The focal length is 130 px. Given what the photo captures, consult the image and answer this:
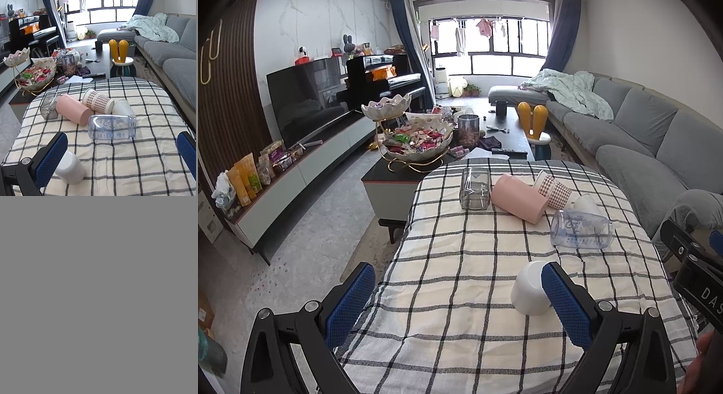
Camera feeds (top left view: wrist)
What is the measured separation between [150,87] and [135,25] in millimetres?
2226

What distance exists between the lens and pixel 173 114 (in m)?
0.39

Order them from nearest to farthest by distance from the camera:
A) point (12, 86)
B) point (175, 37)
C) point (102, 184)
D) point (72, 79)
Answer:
point (102, 184) → point (72, 79) → point (175, 37) → point (12, 86)

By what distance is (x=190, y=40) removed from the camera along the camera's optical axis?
1.33m

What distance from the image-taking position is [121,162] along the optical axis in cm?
29.4

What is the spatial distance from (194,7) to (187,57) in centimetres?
133.4

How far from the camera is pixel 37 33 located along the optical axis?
7.019 feet

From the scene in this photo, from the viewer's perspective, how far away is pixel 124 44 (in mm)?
1272

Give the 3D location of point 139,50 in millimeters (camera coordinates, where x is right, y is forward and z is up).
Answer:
(720, 2171, 867)

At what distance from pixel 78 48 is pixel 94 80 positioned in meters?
0.98

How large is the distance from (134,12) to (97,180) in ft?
11.60

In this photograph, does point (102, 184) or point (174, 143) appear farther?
point (174, 143)

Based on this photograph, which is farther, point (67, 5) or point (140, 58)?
point (67, 5)

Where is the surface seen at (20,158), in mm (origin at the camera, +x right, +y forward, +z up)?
(-251, 326, -184)

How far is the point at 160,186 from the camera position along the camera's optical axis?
22.0cm

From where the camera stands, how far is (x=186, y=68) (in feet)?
2.73

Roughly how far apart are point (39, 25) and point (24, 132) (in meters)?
3.36

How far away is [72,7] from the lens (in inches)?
152.03

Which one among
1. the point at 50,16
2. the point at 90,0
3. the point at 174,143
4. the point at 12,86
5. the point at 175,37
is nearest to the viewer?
the point at 174,143

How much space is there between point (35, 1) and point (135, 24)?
2770 millimetres

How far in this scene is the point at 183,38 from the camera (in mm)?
1484

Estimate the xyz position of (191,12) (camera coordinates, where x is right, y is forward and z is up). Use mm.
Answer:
(1566, 1514, 1543)

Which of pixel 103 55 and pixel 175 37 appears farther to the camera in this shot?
pixel 175 37
